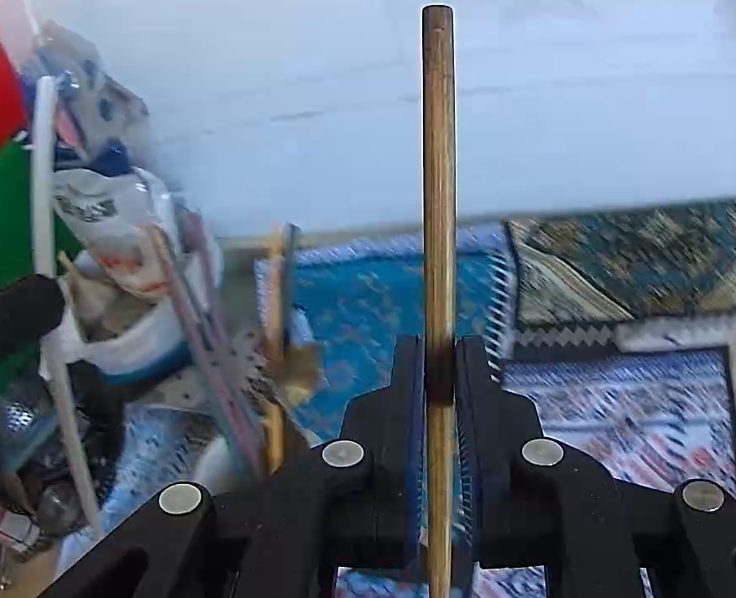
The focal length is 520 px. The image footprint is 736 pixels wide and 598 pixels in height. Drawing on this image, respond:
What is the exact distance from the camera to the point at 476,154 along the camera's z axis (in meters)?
0.361

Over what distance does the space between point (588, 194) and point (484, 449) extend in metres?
0.328

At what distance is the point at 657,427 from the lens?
301 mm

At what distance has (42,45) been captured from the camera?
30.1 cm

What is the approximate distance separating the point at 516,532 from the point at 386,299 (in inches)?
15.66

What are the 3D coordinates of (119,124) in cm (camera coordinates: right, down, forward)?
(-18.7, -12.1, 33.6)

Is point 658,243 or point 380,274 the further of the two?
point 380,274

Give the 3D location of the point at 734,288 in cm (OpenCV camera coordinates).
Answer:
(28.8, 0.1, 33.7)

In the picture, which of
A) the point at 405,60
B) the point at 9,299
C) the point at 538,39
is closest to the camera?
the point at 9,299

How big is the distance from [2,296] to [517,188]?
34.3 centimetres

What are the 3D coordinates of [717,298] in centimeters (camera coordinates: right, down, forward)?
(26.9, 0.8, 33.8)

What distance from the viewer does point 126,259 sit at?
1.297 feet

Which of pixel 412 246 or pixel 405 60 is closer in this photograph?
pixel 405 60

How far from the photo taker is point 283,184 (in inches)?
17.51

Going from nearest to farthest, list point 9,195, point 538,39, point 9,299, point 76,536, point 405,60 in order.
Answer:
point 9,299 < point 538,39 < point 405,60 < point 76,536 < point 9,195

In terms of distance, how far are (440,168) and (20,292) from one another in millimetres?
134

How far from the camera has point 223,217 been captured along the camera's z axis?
19.93 inches

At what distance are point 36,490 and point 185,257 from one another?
0.265m

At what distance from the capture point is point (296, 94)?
0.365 m

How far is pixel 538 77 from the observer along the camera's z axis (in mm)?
298

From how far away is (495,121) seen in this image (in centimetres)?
33.5

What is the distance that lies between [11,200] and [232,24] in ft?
1.001
